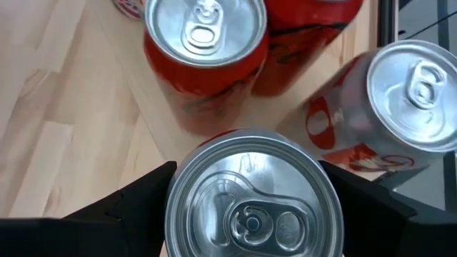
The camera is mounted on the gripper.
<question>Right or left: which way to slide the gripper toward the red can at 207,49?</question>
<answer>left</answer>
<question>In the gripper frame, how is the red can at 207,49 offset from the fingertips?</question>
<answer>2.0 centimeters left; 5.3 centimeters up; 1.6 centimeters forward</answer>
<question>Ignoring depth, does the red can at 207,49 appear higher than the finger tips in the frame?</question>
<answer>yes</answer>
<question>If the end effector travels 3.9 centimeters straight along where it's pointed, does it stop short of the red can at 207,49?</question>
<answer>no</answer>
